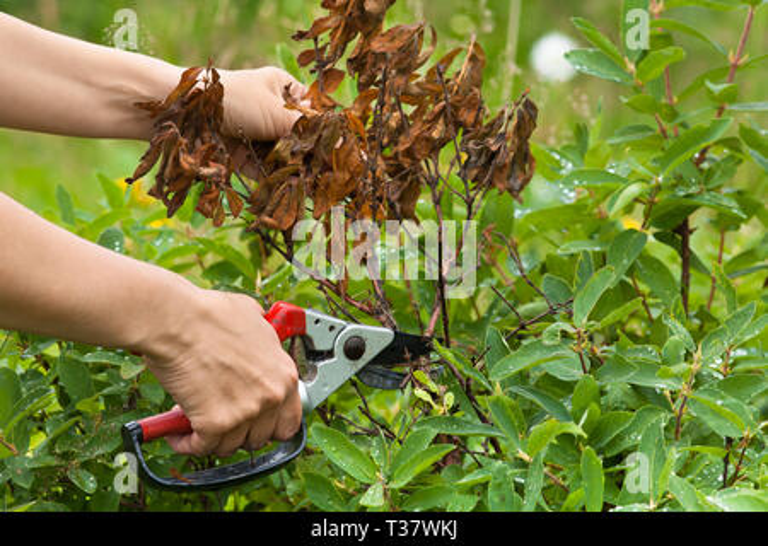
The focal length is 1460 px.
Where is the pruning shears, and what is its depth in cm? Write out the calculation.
Position in the image: (318, 384)
Edge pixels: (144, 476), (420, 336)
Apparent size = √((420 − 144)² + (476 − 336)²) = 309 px
True size ≈ 20.3 cm
Depth = focal length × true size / apparent size = 1460 × 20.3 / 309 = 95.9 cm
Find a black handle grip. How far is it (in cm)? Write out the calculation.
Position in the image: (219, 471)
Edge pixels: (139, 466), (302, 449)
Apparent size = √((302 − 139)² + (466 − 449)²) = 164 px
True size ≈ 10.5 cm
Depth = focal length × true size / apparent size = 1460 × 10.5 / 164 = 93.5 cm
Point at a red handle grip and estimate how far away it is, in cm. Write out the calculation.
Position in the image: (178, 418)
Edge pixels: (144, 441), (301, 307)
Apparent size = √((301 − 144)² + (441 − 307)²) = 206 px
True size ≈ 13.3 cm
Depth = focal length × true size / apparent size = 1460 × 13.3 / 206 = 94.3 cm
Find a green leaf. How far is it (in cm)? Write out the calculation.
Position in the image: (458, 427)
Edge pixels: (417, 422), (502, 432)
Apparent size = √((502 − 417)² + (432 − 422)²) = 86 px
True size ≈ 5.3 cm
Depth = focal length × true size / apparent size = 1460 × 5.3 / 86 = 90.0 cm
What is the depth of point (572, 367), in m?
0.91
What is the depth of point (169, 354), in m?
0.87
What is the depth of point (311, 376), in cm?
96.1
